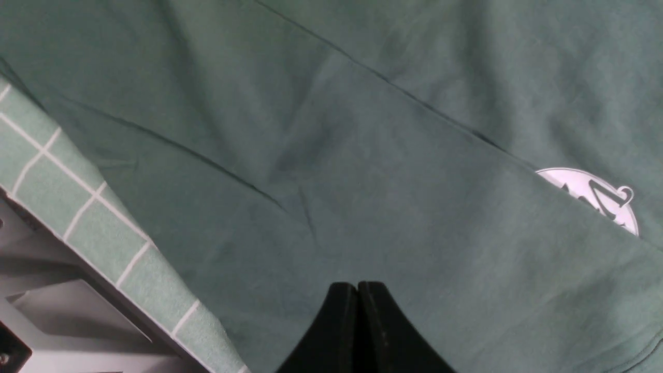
camera range to pixel x=489, y=207: 26.9cm
lens-to-pixel x=7, y=192 distance: 31.3cm
depth order pixel x=369, y=33 vs pixel x=97, y=336 - farther: pixel x=97, y=336
pixel x=490, y=187 camera depth: 26.9cm
Euclidean distance pixel x=97, y=336 to pixel x=489, y=207: 39.0cm
sensor-to-pixel x=405, y=232 distance: 27.6cm
